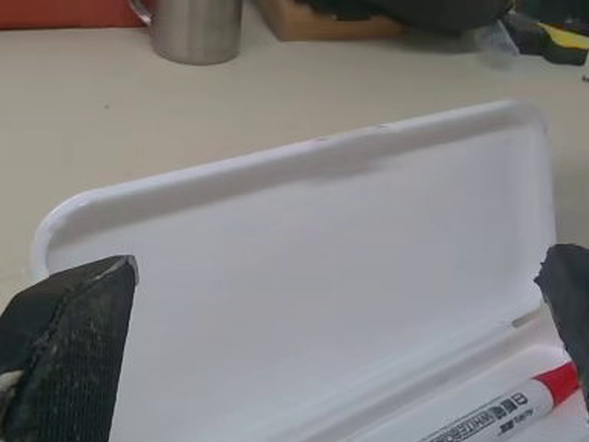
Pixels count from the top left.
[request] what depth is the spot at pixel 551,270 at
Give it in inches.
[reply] Roughly 4.1 in.
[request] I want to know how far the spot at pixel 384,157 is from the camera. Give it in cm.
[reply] Roughly 21.0 cm.
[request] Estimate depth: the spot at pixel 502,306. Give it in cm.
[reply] Roughly 24.8 cm.
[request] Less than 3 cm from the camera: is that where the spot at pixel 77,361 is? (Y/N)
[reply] N.
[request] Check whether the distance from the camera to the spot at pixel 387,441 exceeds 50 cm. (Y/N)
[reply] N.
